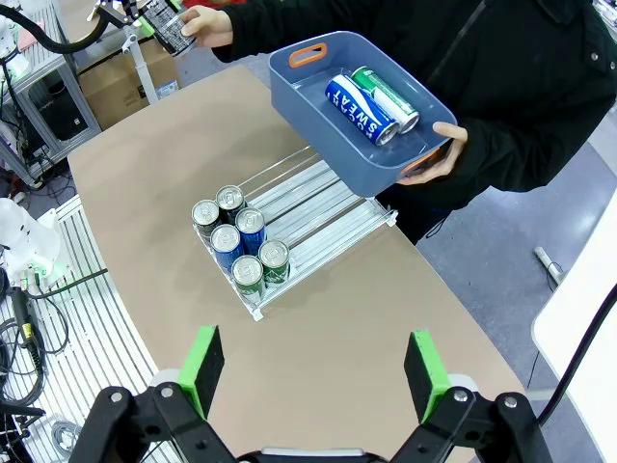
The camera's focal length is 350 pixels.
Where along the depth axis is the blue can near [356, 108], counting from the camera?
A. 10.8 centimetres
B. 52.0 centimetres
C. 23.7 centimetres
B.
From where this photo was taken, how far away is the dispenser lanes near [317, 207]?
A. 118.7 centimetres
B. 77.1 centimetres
B.
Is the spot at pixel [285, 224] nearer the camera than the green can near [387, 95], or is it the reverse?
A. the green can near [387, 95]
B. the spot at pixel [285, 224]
A.
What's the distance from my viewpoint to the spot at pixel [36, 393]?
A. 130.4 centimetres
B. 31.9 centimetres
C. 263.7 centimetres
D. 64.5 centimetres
D.
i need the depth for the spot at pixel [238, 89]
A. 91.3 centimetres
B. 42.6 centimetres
A.
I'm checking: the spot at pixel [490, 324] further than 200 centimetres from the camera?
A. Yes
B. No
B.
